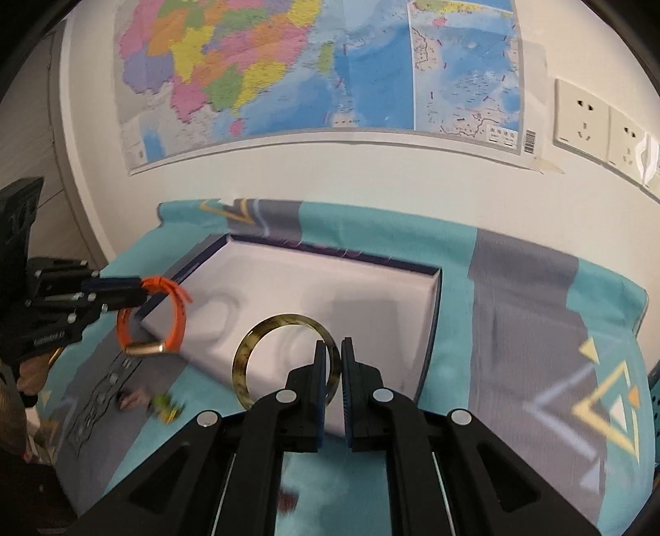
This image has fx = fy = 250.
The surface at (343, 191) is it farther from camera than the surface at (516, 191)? yes
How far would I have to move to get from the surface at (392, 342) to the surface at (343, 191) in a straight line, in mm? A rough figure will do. 225 mm or so.
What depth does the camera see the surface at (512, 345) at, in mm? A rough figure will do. Around 194 mm.
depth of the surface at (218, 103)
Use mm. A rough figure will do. I'd say 314 mm.
